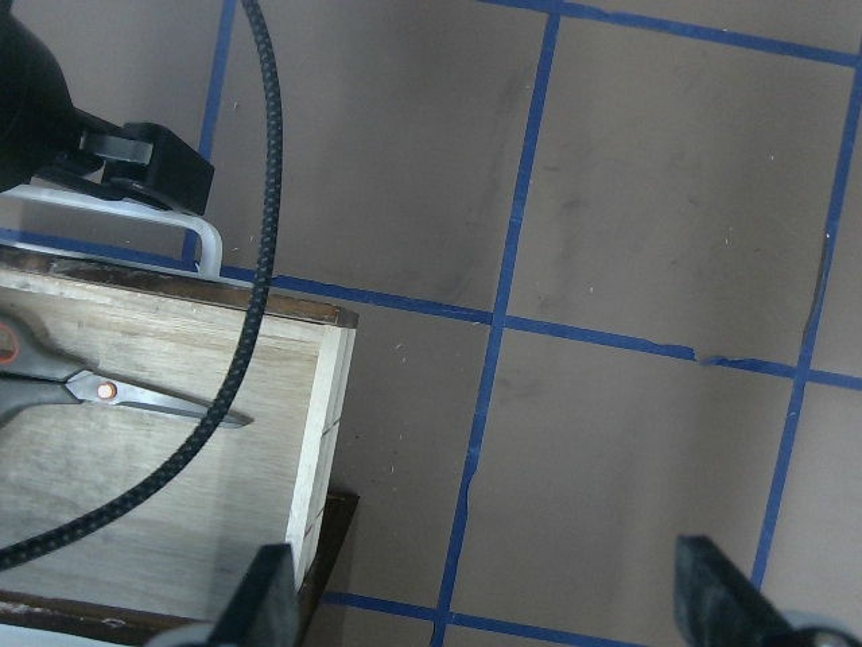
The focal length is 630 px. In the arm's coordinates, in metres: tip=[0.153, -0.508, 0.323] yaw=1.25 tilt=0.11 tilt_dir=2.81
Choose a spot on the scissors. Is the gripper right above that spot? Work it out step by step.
Scissors: pixel (37, 376)
Spot straight below the gripper: (453, 403)
Gap right in the image ≈ -0.232 m
Gap up in the image ≈ 0.037 m
Image right, in the arm's axes = (cos(yaw), sin(yaw)) = (cos(1.25), sin(1.25)) = (0.315, 0.949)
Image up, in the arm's axes = (-sin(yaw), cos(yaw)) = (-0.949, 0.315)
Move = gap right * image right + gap up * image up = -0.232 * (0.315, 0.949) + 0.037 * (-0.949, 0.315) = (-0.108, -0.209) m
New position = tip + move = (0.153, -0.508) + (-0.108, -0.209) = (0.045, -0.717) m
Distance to move = sqrt((-0.108)^2 + (-0.209)^2) = 0.235 m
Lined up (within 0.02 m)? 0.235 >= 0.02, so no
